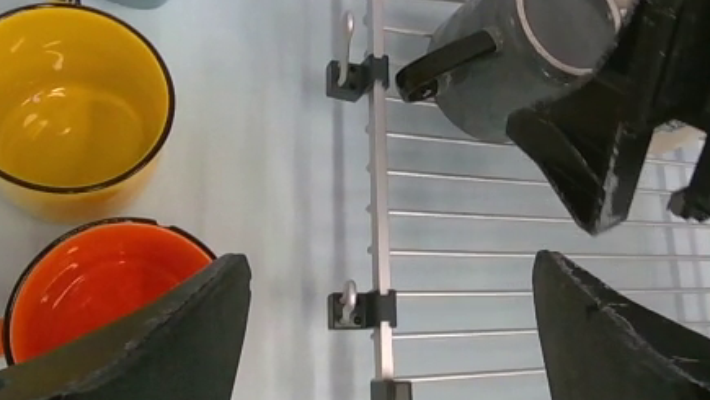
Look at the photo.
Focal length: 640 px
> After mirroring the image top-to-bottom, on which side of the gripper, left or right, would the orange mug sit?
left
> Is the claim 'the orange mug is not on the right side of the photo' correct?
yes
